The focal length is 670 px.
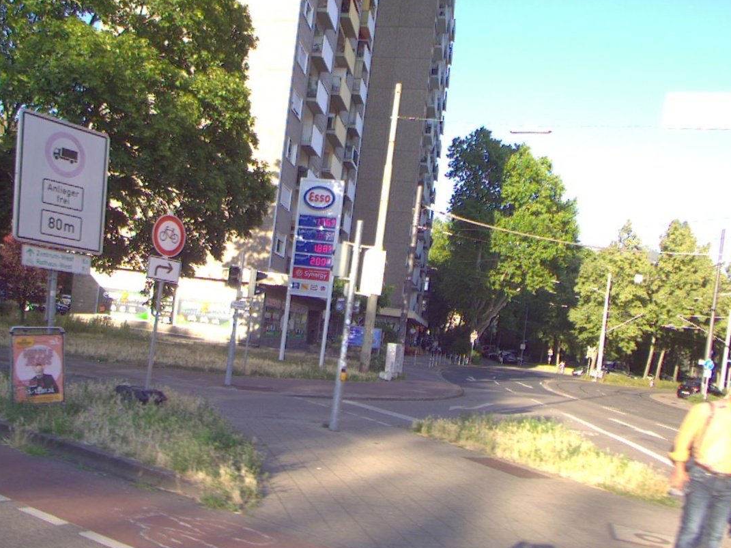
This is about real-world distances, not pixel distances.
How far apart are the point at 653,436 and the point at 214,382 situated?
1197 centimetres

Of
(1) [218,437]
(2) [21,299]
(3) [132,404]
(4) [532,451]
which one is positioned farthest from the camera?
(2) [21,299]

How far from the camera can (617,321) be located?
7318 cm

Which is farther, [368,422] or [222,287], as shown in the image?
[222,287]

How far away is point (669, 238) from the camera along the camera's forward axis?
258ft

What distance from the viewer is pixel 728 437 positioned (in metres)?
5.33

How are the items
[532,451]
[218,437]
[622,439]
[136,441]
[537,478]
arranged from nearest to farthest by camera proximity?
[136,441], [218,437], [537,478], [532,451], [622,439]

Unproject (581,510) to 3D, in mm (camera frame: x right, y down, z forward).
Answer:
(2486, 2632, 7811)

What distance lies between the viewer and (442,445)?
1142cm

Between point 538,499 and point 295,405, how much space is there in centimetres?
827

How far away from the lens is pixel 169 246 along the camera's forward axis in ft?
32.2

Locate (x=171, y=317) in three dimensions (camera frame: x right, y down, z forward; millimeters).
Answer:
(-11615, 2522, 39472)

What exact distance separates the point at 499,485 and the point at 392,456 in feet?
5.29

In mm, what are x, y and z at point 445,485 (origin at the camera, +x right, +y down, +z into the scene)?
(962, 2454, 8025)

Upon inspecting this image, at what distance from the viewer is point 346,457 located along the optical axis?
29.2 ft

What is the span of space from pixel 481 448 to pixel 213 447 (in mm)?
5578

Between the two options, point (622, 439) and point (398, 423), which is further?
point (622, 439)

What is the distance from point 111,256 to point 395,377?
12.0m

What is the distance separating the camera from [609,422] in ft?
70.5

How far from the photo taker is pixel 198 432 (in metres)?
8.12

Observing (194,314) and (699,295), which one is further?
(699,295)

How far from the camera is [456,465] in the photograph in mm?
9571

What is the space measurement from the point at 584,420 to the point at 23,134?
18.0m
